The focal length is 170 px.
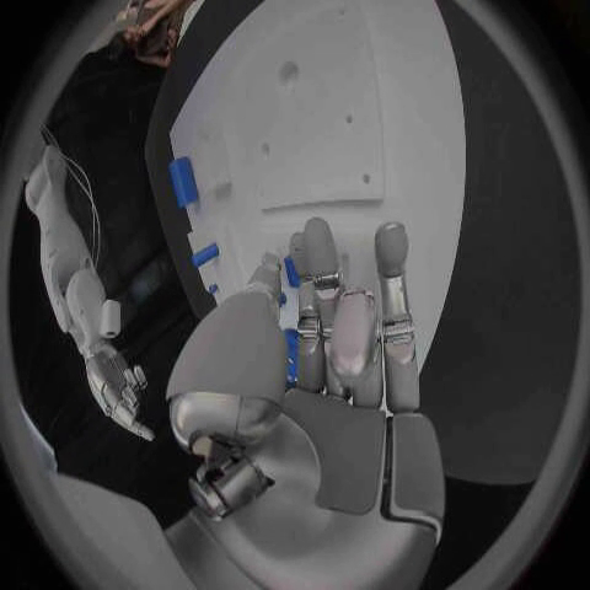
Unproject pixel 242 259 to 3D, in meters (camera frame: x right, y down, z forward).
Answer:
(-0.072, -0.036, 0.209)

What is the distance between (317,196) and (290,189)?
0.02m

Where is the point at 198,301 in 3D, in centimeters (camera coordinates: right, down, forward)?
(-33.7, 1.9, 50.6)

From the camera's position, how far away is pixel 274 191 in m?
0.13

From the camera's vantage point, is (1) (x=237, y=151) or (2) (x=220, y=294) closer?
(1) (x=237, y=151)

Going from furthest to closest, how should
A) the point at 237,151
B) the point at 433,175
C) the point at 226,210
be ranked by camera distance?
1. the point at 226,210
2. the point at 237,151
3. the point at 433,175

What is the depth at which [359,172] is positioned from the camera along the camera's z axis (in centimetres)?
8.7

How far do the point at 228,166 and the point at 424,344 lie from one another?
9.17 inches

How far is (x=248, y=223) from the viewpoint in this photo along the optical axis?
6.76 inches

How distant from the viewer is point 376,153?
7.7 cm

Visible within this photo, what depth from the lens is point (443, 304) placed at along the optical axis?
96 millimetres

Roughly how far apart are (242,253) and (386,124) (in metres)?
0.18

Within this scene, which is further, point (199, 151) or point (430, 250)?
point (199, 151)

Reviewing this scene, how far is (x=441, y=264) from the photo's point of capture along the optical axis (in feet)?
0.28

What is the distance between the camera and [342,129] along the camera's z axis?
3.18 inches

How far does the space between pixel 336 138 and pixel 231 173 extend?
0.393 feet

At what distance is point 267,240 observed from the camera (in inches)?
6.44

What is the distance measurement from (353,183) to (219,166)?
137 mm

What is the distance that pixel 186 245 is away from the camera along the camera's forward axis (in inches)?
13.94

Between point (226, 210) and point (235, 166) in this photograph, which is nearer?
point (235, 166)

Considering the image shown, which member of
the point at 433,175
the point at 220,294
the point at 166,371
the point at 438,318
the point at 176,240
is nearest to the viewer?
the point at 433,175

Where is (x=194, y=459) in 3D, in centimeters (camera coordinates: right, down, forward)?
(-40.9, 52.0, 45.8)

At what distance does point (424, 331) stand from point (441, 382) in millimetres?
61
